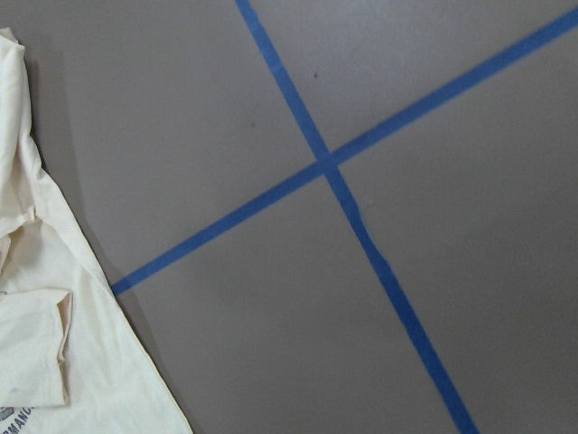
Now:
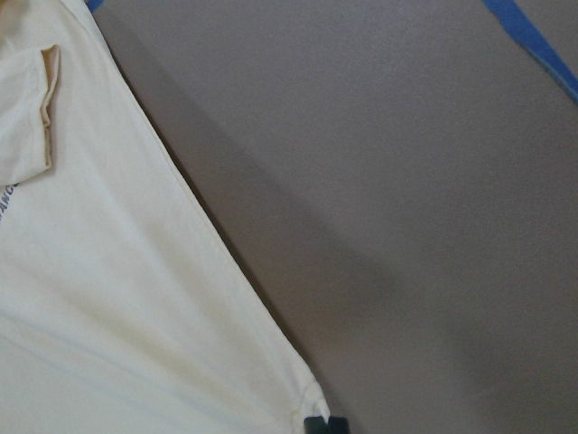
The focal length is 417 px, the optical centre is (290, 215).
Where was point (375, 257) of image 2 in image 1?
out of view
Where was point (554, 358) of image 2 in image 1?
out of view
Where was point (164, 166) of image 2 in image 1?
out of view
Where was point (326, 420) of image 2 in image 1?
out of view
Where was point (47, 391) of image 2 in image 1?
out of view
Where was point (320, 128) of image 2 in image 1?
out of view
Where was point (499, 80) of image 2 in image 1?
out of view
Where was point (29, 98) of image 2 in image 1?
[46, 340]
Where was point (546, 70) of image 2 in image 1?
out of view
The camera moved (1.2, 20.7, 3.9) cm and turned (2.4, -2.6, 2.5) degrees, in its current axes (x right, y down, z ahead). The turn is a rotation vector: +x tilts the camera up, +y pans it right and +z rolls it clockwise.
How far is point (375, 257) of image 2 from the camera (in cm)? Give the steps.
In image 1: out of view, so can't triangulate
Estimated depth ≈ 20.5 cm
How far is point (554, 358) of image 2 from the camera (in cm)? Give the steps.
In image 1: out of view, so can't triangulate
Estimated depth ≈ 17.5 cm
